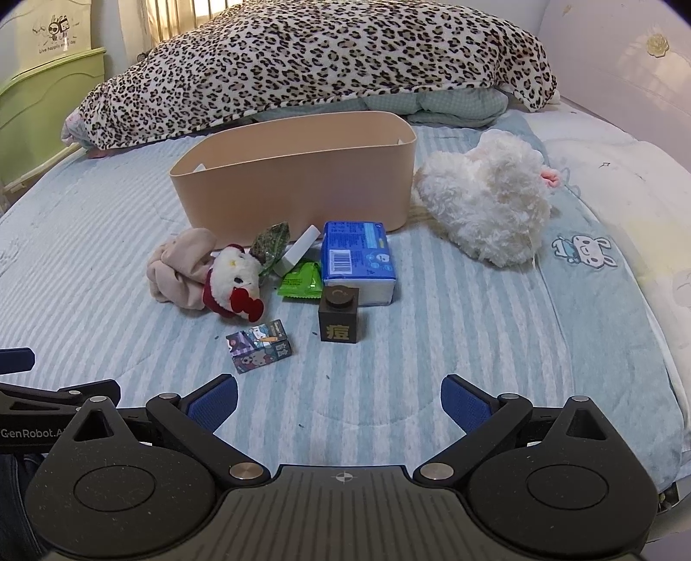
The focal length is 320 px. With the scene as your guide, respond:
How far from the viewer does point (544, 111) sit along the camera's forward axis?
643 millimetres

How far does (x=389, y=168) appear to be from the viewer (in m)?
0.321

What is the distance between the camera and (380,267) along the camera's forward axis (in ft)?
0.992

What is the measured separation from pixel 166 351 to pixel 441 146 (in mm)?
637

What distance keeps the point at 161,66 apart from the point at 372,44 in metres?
0.635

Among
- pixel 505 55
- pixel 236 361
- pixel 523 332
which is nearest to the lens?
pixel 236 361

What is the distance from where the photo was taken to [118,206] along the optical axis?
50.7cm

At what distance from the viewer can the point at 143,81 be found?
674 mm

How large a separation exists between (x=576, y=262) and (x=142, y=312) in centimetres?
54.0

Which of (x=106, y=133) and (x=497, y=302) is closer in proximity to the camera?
(x=497, y=302)

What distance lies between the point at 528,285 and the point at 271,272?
294mm

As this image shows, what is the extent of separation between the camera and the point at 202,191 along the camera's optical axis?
12.76 inches

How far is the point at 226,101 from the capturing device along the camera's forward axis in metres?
0.694

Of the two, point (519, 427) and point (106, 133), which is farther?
point (106, 133)

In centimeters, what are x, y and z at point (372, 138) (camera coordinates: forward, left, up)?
(46.3, -4.7, 26.1)

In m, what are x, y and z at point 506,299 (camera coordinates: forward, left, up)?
(0.313, -0.173, 0.004)

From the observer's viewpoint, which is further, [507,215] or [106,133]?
[106,133]

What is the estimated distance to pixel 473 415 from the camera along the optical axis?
4.06 inches

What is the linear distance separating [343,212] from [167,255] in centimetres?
19.7

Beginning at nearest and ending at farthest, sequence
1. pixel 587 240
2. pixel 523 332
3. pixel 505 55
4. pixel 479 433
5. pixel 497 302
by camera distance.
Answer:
pixel 479 433 < pixel 523 332 < pixel 497 302 < pixel 587 240 < pixel 505 55

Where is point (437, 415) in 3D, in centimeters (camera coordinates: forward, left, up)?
(24.0, -7.5, -9.0)

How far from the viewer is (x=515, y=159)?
26.8 cm

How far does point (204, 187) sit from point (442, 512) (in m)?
0.363
